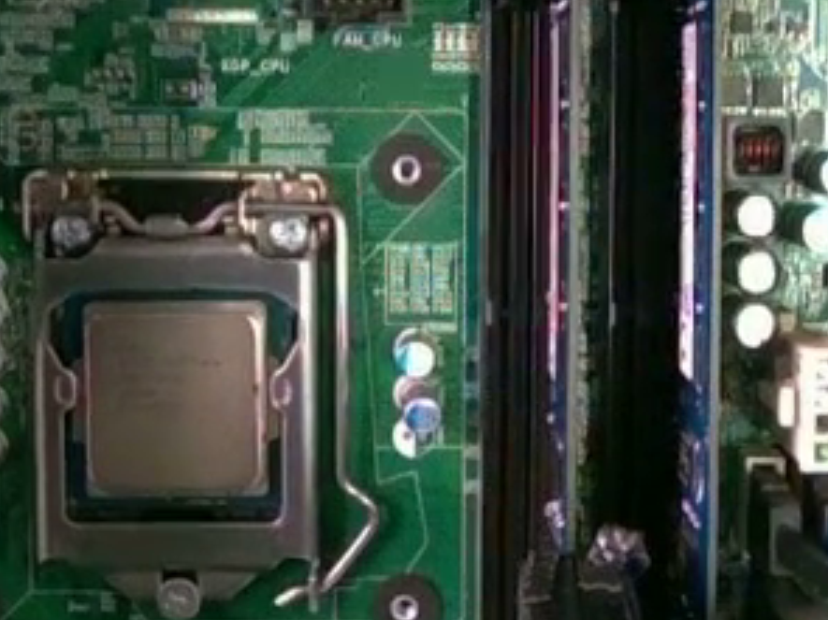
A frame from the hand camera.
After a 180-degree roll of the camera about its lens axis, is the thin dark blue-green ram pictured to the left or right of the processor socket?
Left.
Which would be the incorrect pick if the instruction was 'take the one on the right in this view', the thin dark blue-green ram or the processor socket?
The processor socket.
